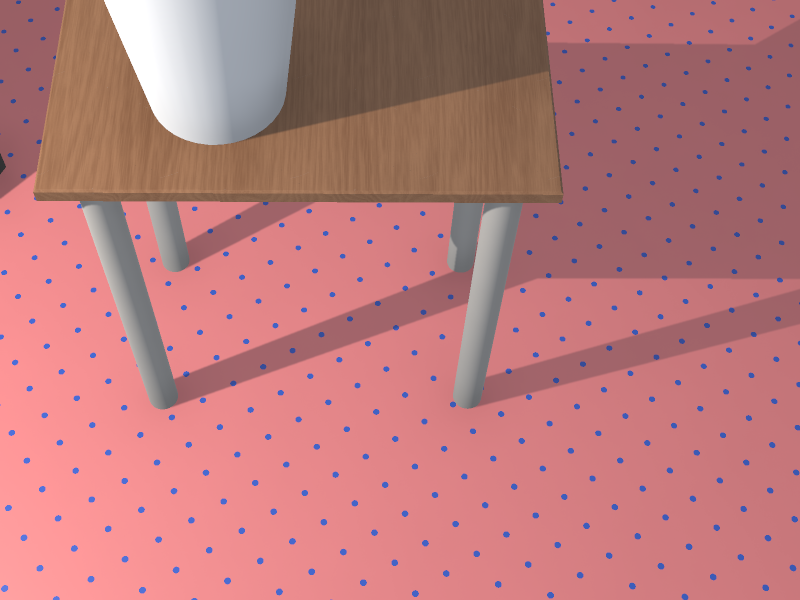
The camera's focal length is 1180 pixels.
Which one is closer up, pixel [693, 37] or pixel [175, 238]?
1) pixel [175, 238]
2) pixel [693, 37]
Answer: 1)
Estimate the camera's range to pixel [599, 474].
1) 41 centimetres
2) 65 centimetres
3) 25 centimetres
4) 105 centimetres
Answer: 2)
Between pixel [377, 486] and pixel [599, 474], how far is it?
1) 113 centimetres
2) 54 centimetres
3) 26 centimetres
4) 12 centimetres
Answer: 4)
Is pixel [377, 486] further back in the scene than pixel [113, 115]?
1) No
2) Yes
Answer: 2)
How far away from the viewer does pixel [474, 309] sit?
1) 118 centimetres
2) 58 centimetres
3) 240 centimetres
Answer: 2)
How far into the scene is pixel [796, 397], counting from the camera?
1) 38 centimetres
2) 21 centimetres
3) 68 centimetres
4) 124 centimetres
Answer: 3)
